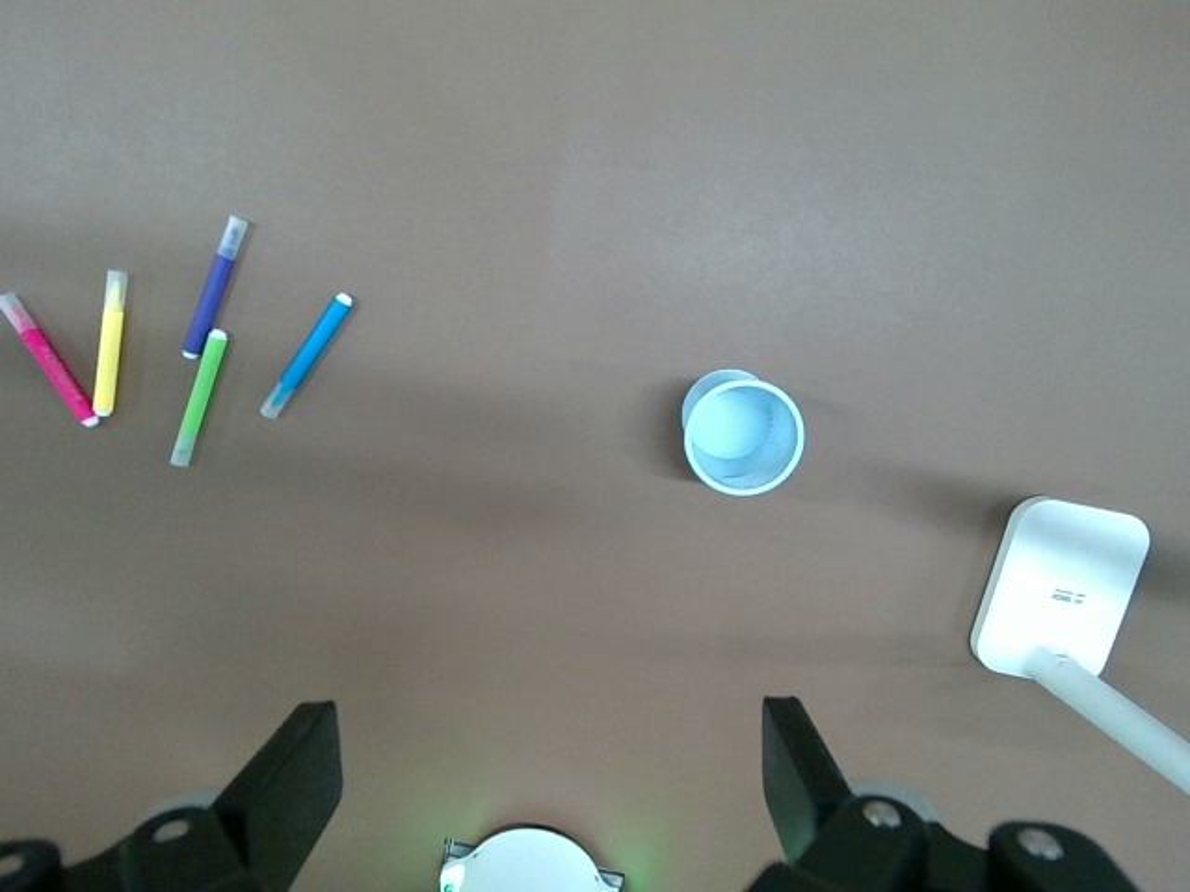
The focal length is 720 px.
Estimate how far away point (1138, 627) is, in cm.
65.7
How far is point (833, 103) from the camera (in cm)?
58.4
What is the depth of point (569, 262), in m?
0.62
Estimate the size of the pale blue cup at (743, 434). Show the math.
True size ~ 9.6 cm
Endpoints: (743, 372), (743, 495)
Size in the image = 495 - 372 = 123 px
